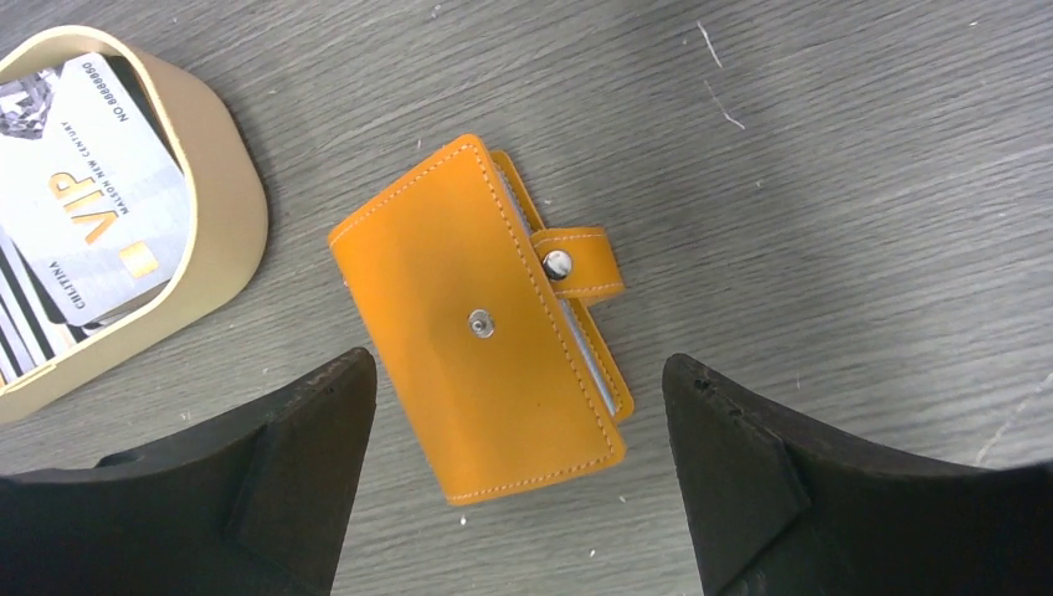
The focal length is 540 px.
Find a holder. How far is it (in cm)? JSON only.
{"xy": [460, 298], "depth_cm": 16.2}
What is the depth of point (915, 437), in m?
0.169
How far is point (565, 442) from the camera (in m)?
0.154
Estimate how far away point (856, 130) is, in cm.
16.7
